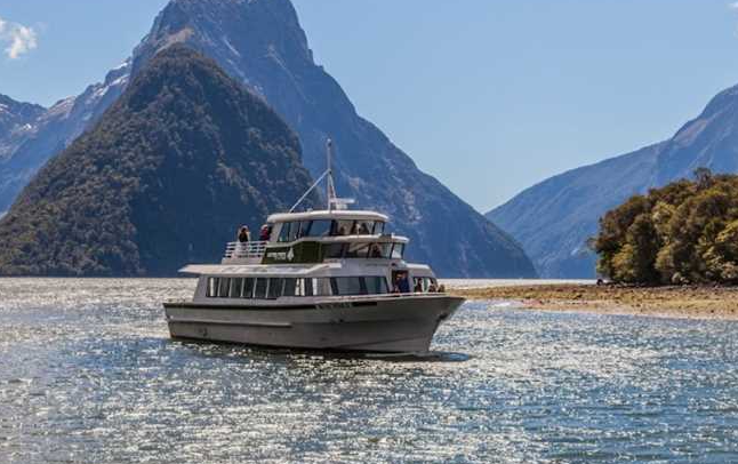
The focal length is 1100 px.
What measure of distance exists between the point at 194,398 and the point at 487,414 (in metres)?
12.4

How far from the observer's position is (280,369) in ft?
183

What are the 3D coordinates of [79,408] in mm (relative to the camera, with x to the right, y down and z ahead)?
(-11370, 6938, 42810)

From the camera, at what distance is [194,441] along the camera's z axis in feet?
115

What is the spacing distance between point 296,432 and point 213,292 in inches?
1447

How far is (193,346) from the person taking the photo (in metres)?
71.4

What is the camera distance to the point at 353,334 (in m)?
60.4

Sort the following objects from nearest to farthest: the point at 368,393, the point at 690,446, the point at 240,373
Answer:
the point at 690,446
the point at 368,393
the point at 240,373

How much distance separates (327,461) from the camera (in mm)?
32036

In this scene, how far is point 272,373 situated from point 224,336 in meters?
16.4

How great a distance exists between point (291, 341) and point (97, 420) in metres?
24.2

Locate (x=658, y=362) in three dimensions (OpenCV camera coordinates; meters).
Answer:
(15.57, 7.04, 59.99)

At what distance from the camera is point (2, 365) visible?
5965 centimetres

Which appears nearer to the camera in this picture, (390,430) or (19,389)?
(390,430)

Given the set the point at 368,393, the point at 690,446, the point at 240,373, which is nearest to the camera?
the point at 690,446

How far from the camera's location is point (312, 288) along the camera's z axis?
61993 millimetres

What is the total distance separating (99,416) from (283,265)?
25247 millimetres

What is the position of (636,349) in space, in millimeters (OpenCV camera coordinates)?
(16663, 7287, 69301)

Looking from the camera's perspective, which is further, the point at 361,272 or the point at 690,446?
the point at 361,272

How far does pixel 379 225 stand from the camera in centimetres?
6691

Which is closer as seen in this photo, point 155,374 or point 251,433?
point 251,433

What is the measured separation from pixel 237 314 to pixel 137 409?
25221 millimetres

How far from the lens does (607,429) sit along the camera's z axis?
3766cm
